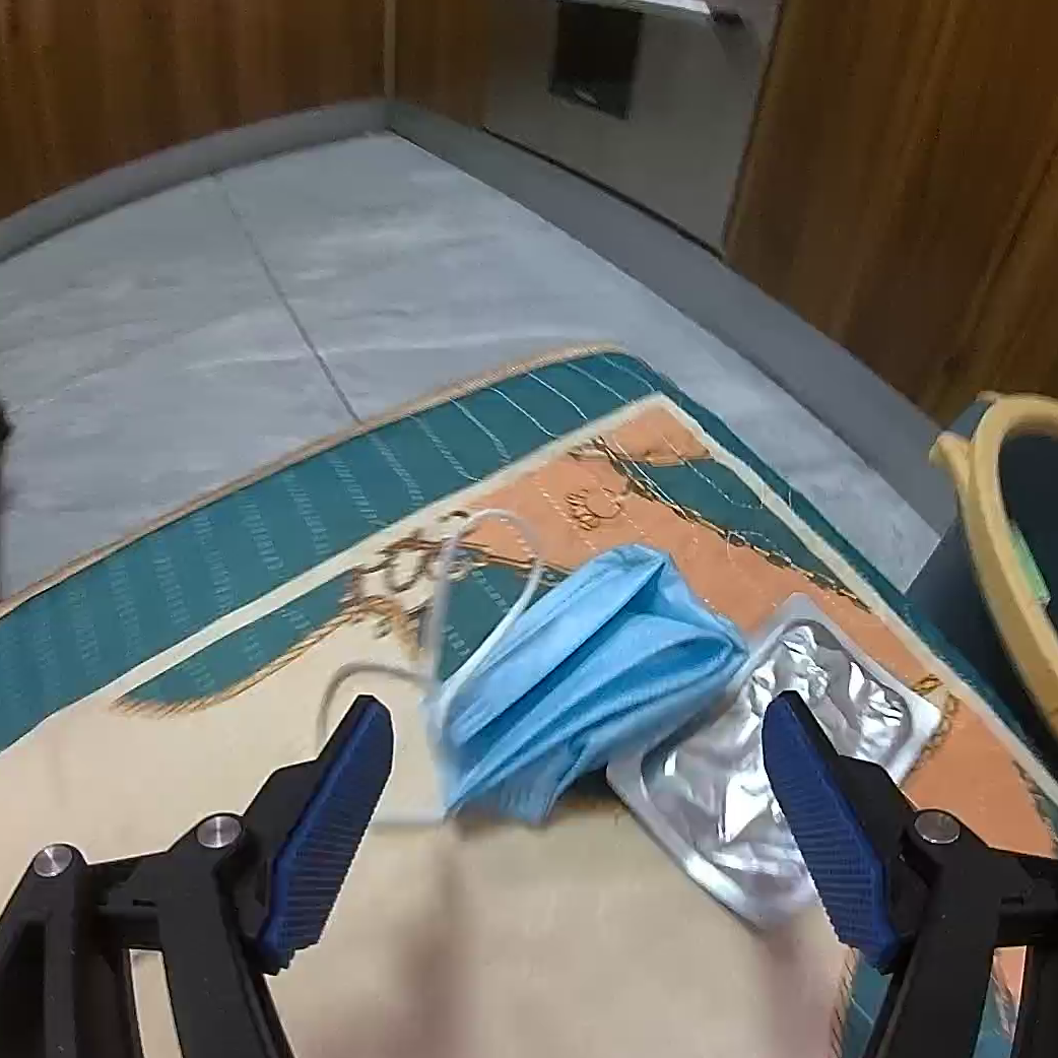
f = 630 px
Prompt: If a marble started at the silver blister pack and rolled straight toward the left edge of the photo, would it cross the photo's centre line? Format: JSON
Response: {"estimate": "yes"}

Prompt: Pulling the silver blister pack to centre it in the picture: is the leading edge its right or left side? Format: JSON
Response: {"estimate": "left"}

